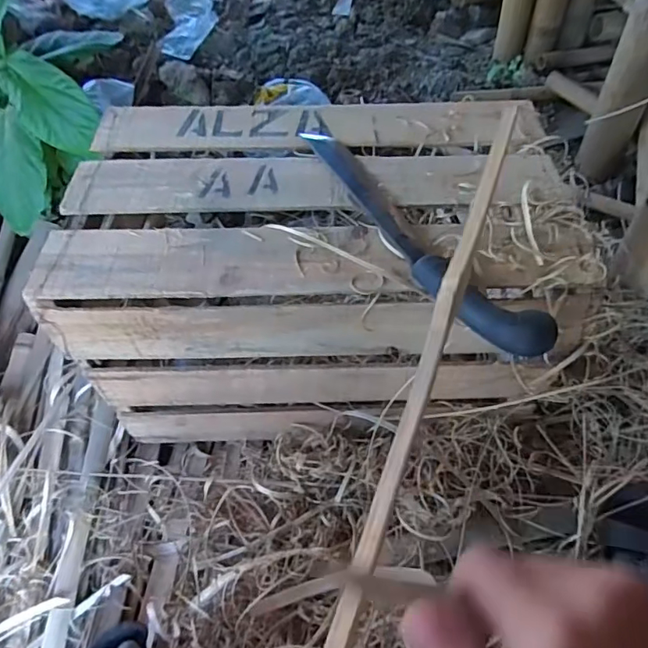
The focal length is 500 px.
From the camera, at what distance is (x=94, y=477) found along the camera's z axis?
0.749 m

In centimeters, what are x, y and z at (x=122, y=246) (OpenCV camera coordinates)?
(-21.9, -8.4, 54.6)

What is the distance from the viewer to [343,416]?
27.92 inches

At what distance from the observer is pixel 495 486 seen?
0.652 m

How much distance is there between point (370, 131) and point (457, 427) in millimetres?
411

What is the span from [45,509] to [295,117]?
65.5cm

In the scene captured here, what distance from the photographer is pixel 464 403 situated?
68.6cm

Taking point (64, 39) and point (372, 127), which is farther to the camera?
point (64, 39)

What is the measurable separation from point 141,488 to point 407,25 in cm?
151.8

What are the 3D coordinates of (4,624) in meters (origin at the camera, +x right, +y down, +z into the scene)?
(-0.412, 0.388, 0.649)

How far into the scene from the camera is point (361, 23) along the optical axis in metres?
1.581

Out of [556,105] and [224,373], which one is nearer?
[224,373]

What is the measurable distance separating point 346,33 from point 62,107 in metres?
1.004

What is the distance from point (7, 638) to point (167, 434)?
0.312 metres

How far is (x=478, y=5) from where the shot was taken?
1590 mm

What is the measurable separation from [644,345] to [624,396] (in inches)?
5.25

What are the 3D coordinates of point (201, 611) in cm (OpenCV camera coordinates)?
(-14.8, 34.8, 61.0)

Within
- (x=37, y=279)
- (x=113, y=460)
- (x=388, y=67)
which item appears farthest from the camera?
(x=388, y=67)

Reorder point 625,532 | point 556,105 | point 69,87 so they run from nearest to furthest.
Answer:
point 625,532 → point 69,87 → point 556,105

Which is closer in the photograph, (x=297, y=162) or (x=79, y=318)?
(x=79, y=318)

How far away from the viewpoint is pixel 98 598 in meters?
0.672

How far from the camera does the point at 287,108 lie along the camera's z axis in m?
0.693

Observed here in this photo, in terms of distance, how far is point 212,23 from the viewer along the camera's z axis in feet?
5.105
